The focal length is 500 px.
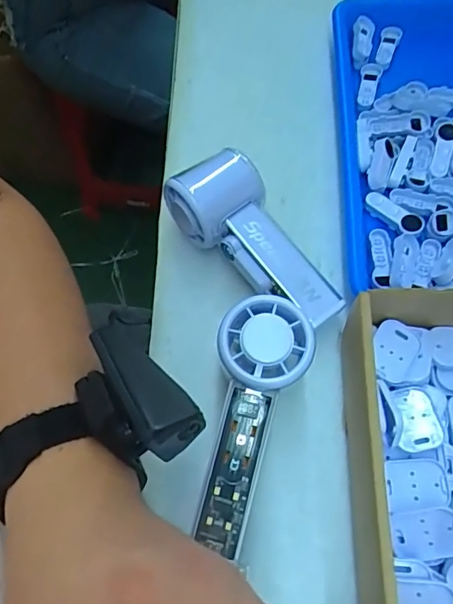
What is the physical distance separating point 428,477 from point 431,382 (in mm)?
60

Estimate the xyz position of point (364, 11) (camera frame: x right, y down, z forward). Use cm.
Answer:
(12.9, -27.0, 46.5)

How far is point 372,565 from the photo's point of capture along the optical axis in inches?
11.73

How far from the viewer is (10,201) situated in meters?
0.33

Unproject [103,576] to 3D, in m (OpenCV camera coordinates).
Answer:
(-0.039, 0.088, 0.162)

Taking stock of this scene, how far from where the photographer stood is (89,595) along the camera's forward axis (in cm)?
16.1

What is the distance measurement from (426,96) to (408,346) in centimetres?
23.9

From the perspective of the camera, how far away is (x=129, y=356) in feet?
0.81

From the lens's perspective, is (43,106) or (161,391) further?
(43,106)

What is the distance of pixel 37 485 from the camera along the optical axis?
217 mm

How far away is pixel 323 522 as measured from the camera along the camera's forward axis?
1.027 feet

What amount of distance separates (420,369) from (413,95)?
248 mm

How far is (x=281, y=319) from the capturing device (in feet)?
1.00

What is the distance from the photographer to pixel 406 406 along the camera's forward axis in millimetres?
317

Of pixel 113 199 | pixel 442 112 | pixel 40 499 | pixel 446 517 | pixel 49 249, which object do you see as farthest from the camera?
pixel 113 199

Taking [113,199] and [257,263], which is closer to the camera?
[257,263]

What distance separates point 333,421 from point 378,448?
1.33 inches

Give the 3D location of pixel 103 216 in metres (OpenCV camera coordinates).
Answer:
(-0.325, -0.225, 1.318)

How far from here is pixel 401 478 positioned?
30.3cm

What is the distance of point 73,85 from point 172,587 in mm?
898

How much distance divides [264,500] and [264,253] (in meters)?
0.16

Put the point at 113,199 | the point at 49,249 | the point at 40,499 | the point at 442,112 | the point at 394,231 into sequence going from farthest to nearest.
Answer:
1. the point at 113,199
2. the point at 442,112
3. the point at 394,231
4. the point at 49,249
5. the point at 40,499

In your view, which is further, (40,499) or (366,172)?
(366,172)
